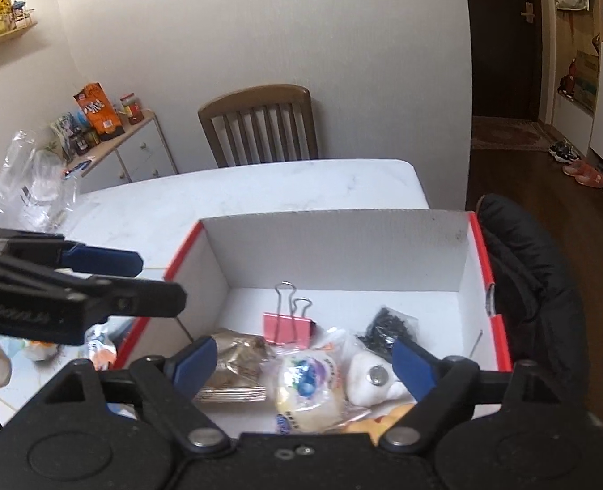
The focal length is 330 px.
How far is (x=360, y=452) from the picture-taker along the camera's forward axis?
50 millimetres

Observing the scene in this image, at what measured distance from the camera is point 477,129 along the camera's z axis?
7.465 feet

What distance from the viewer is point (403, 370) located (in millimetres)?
116

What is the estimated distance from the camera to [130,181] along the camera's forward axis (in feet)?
3.852

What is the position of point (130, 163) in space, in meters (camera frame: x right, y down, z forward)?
(-0.672, -0.330, 1.169)

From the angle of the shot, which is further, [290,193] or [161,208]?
[161,208]

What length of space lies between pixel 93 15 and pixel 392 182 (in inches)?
57.78

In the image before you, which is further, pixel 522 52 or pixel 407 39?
pixel 522 52

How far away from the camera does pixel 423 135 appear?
1190mm

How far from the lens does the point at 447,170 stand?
1.264 m

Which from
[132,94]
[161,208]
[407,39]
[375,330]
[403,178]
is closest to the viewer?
[375,330]

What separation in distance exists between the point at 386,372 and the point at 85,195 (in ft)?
3.009

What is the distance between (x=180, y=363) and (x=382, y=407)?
22.0 cm

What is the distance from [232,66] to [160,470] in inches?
52.19

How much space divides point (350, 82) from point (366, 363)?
109.5cm

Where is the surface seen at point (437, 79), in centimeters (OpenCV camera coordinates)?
(48.8, -60.7, 103.1)

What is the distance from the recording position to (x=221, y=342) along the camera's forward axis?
0.994 ft

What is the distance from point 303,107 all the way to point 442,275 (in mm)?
968

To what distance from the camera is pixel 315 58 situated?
3.510 feet

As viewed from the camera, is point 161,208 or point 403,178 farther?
point 161,208

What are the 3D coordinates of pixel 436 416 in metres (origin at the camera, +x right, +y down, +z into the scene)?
(0.029, 0.036, 0.061)

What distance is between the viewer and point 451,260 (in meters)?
0.311

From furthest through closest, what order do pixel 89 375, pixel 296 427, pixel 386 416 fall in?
pixel 296 427
pixel 386 416
pixel 89 375
